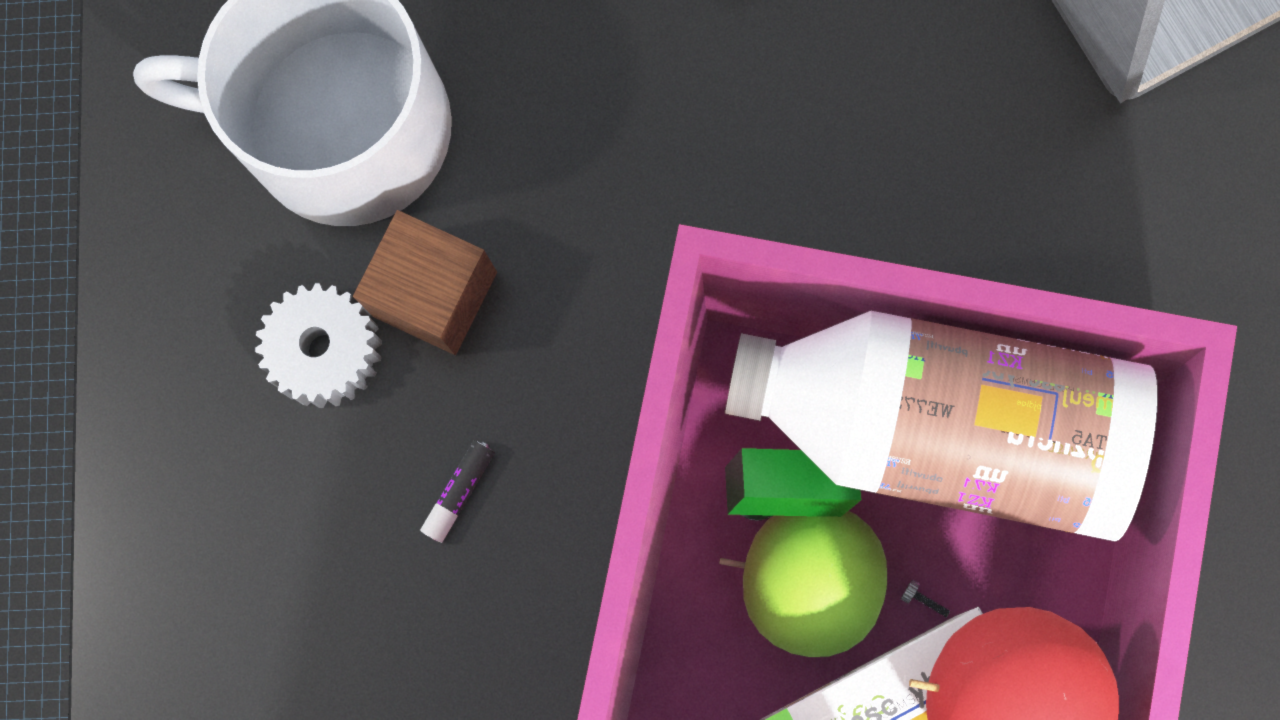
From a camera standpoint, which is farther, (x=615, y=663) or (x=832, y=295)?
(x=832, y=295)

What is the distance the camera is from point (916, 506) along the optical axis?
0.756 metres

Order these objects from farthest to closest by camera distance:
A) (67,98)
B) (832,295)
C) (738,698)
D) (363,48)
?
(67,98) → (363,48) → (738,698) → (832,295)

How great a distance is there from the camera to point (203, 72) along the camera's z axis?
2.402ft

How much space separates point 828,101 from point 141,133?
0.302 m

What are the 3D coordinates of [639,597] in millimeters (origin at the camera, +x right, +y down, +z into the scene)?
(0, 89, 686)

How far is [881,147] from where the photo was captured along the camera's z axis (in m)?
0.788

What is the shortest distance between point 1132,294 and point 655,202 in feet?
0.672

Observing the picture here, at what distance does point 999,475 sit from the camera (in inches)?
25.13

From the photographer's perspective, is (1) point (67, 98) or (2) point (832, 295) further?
(1) point (67, 98)

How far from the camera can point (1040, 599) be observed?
746 millimetres

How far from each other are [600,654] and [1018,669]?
0.467ft

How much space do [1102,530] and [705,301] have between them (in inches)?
7.28

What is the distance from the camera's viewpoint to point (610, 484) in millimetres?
768

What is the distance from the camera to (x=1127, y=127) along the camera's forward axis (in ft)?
2.568

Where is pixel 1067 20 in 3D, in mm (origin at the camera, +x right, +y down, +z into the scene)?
(183, -146, 787)

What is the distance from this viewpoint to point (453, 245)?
75.0 cm

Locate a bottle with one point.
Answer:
(960, 418)

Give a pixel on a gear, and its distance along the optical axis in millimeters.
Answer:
[297,338], 769 millimeters
